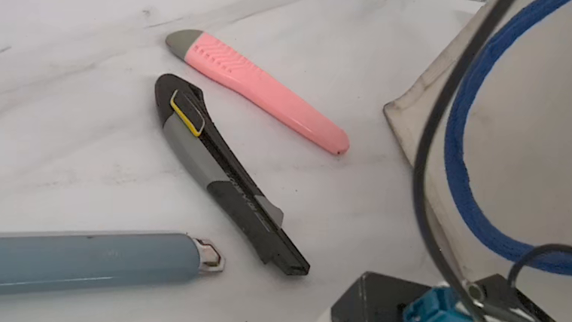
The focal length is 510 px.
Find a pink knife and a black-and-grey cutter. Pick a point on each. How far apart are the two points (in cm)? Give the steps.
Pink knife: at (196, 47), depth ≈ 38.0 cm
Black-and-grey cutter: at (190, 131), depth ≈ 32.5 cm
Difference in the image plane ≈ 6.8 cm
Depth difference = 38.0 - 32.5 = 5.5 cm
Distance = √(difference in the image plane² + depth difference²) = √(6.8² + 5.5²) = 8.7 cm
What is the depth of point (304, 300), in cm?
31.3
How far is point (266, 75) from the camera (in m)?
0.393
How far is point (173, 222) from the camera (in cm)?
31.0
